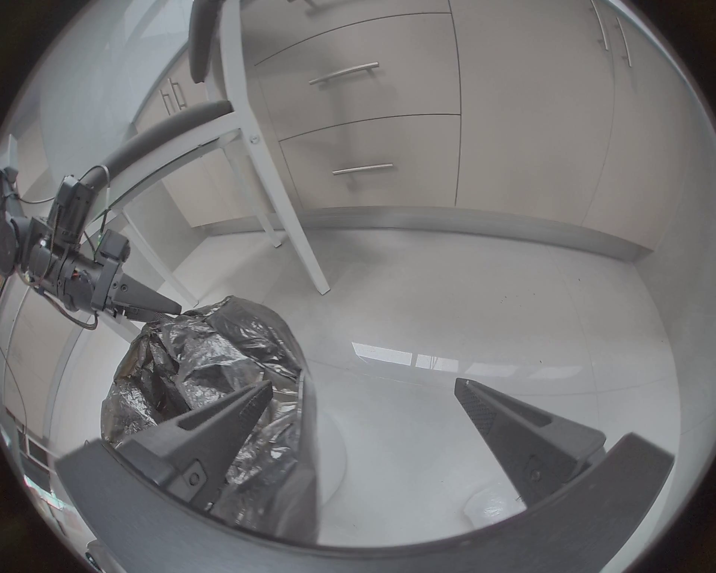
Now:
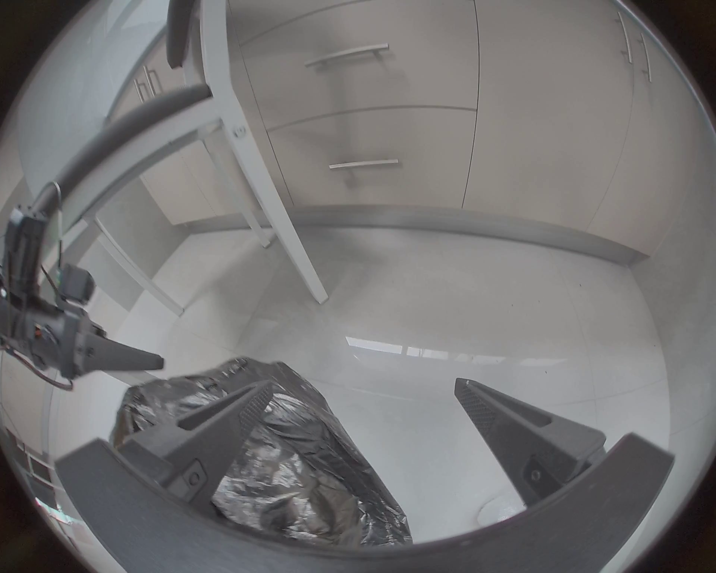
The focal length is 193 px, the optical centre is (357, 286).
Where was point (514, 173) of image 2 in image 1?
[503, 170]
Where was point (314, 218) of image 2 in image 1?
[322, 221]
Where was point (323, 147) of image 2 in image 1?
[328, 155]
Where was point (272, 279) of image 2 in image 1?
[281, 274]
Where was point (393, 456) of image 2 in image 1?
[381, 437]
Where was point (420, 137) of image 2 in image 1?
[412, 143]
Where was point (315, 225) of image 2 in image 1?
[323, 228]
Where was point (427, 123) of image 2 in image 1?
[417, 130]
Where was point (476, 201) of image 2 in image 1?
[468, 200]
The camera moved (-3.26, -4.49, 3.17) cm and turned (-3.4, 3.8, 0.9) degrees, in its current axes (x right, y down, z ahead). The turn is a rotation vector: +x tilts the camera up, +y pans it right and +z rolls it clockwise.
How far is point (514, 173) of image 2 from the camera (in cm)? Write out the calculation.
In image 1: (503, 170)
Lens distortion: too large to triangulate
Depth ~ 30.4 cm
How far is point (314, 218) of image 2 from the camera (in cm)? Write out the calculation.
In image 1: (322, 221)
Lens distortion: small
Without the rotation = (322, 221) rotated by (3.4, -3.8, -0.9) degrees = (306, 208)
Shift in y = 208 - 218 = -10 px
Pixels from centre = 208 - 286 = -78 px
Depth = (focal length * move down - pixels from centre * move ahead) / shift = (193 * (-4.49) - (-78) * 3.17) / (-10) = (-866.57 - (-247.26)) / (-10) = -619.31 / (-10) = 61.9 cm
